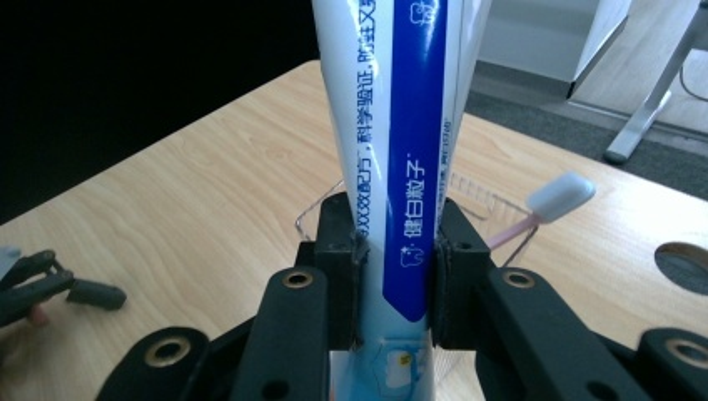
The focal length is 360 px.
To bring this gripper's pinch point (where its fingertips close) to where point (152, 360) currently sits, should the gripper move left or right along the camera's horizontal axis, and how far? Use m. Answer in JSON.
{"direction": "left", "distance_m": 0.039}

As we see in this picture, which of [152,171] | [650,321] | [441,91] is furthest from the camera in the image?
[152,171]

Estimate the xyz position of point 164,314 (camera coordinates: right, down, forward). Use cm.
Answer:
(-16.1, 9.8, 30.7)

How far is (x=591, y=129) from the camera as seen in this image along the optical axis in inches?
51.66

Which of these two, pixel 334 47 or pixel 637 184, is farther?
pixel 637 184

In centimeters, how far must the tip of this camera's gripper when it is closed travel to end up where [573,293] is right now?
24.1

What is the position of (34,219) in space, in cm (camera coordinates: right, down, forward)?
(-36.4, 2.2, 41.0)

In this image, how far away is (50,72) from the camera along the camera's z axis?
2.106ft

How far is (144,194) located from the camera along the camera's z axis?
41.9cm

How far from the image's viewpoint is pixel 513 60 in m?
1.500

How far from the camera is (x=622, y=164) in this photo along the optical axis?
1.182 m

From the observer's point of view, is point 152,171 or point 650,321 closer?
point 650,321

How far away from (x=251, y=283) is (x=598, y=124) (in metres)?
1.454

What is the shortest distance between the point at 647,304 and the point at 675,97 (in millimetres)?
1579

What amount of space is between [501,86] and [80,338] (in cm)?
165.9

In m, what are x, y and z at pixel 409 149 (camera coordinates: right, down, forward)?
(0.011, -0.010, 0.072)

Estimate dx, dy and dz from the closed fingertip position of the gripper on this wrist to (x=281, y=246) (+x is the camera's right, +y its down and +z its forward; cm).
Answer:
(-7.7, 3.7, 23.0)

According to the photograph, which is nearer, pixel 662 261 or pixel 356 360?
pixel 356 360

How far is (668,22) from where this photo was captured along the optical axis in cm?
176.4

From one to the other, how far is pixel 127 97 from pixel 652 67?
1926 mm

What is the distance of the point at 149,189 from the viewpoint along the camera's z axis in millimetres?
424

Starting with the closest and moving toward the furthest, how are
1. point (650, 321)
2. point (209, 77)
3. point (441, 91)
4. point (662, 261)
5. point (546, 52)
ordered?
point (441, 91)
point (650, 321)
point (662, 261)
point (209, 77)
point (546, 52)

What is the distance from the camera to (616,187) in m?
0.346

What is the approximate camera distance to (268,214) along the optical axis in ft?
1.225

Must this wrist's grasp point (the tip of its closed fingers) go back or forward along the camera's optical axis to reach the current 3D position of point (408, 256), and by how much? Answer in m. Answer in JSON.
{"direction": "back", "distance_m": 0.035}

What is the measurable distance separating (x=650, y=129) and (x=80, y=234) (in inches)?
64.68
